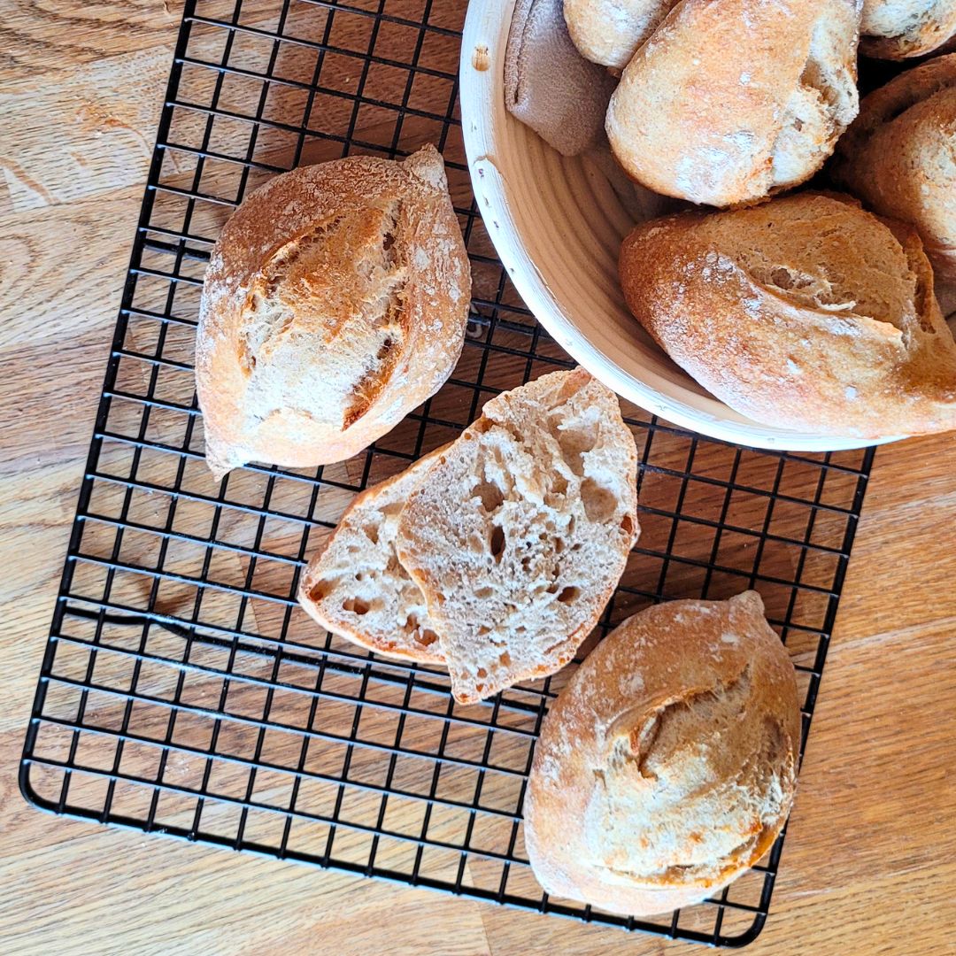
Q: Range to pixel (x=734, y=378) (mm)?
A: ~393 mm
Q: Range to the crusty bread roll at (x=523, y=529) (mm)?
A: ~482 mm
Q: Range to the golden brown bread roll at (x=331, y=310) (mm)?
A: ~437 mm
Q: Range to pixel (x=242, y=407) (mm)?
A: ~452 mm
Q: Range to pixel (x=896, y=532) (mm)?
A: ~512 mm
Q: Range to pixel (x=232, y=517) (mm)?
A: ~506 mm
